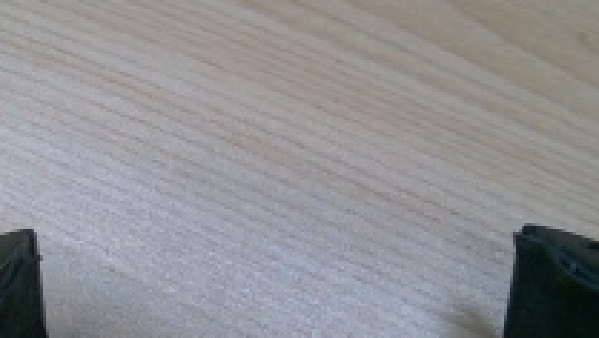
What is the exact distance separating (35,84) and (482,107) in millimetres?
94

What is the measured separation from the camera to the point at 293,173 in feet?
0.40

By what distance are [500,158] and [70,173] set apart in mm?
84

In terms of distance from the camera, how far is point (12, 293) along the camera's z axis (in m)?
0.07

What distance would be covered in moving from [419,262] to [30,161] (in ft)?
0.25

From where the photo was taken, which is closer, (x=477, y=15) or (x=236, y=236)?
(x=236, y=236)

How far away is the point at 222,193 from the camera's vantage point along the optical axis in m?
0.12

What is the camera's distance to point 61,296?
10.3 cm

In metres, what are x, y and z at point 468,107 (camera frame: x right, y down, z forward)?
(0.034, -0.012, 0.136)

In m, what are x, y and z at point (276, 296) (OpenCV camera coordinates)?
(-0.004, 0.022, 0.107)

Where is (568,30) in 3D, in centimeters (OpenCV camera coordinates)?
(6.0, -3.1, 15.1)

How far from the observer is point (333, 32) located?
144mm

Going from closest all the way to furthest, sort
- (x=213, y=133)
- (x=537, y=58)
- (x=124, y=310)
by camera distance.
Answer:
(x=124, y=310)
(x=213, y=133)
(x=537, y=58)

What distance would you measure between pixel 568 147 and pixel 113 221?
0.299ft

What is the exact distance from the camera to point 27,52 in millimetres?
132

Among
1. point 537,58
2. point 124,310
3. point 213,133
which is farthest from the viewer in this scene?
point 537,58

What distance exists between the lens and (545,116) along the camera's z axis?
0.14 m

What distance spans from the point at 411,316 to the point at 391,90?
0.165ft

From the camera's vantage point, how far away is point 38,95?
12.6 cm

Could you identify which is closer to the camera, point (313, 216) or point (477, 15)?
point (313, 216)

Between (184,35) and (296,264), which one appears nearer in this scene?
(296,264)

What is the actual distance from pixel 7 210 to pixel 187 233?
3.4 cm

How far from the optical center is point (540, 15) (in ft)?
0.50
